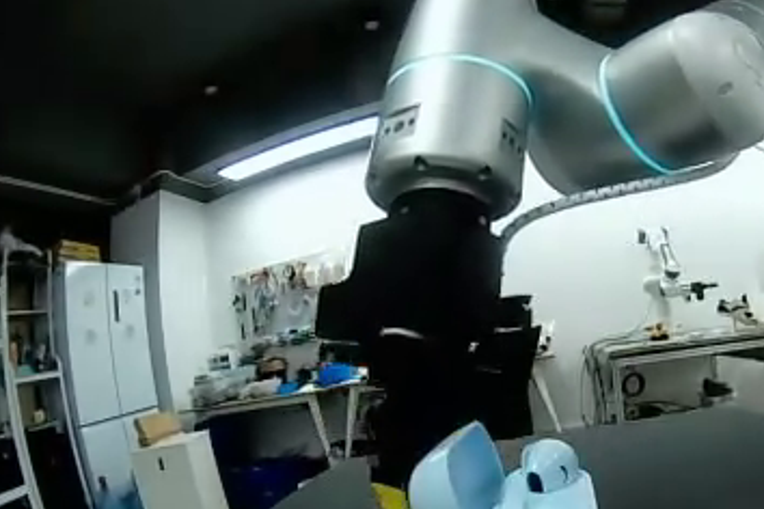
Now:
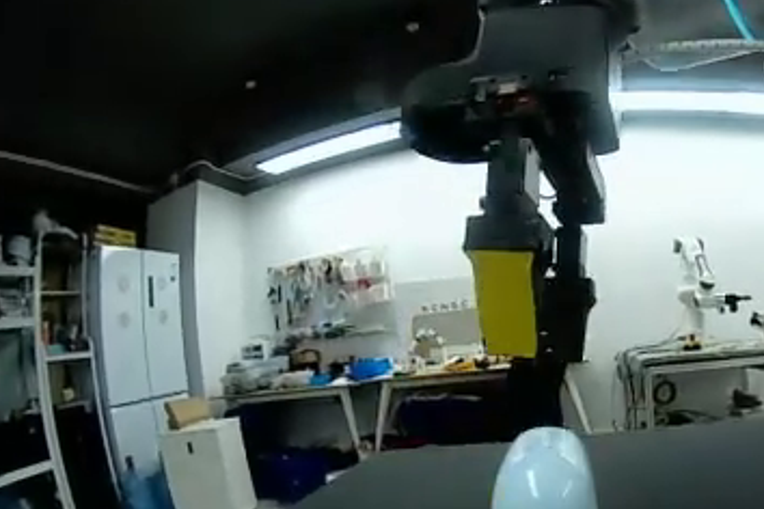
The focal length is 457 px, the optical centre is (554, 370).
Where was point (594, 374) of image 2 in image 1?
[561, 368]
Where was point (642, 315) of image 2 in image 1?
[607, 306]
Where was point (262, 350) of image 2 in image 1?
[229, 360]
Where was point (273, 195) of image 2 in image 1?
[235, 201]
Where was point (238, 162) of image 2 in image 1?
[200, 170]
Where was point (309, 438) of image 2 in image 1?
[280, 448]
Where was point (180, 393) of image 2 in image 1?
[149, 409]
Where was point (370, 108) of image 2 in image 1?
[329, 110]
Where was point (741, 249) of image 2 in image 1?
[706, 236]
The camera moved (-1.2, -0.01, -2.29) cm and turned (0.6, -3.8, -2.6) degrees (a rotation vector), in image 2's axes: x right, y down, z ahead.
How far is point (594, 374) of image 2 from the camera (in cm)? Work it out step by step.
Same point in image 1: (561, 368)
Lens distortion: small
Without the rotation = (561, 368) rotated by (-0.6, 3.8, 2.6) degrees = (591, 374)
Disparity in x = 591 - 594 = -3 px, too small to triangulate
Depth by eye ~ 308.0 cm
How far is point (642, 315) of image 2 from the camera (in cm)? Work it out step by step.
Same point in image 1: (607, 306)
Lens distortion: small
Without the rotation = (607, 306) rotated by (-0.6, 3.8, 2.6) degrees = (641, 313)
Disparity in y = 313 - 315 = -2 px, too small to triangulate
Depth by eye ~ 304.8 cm
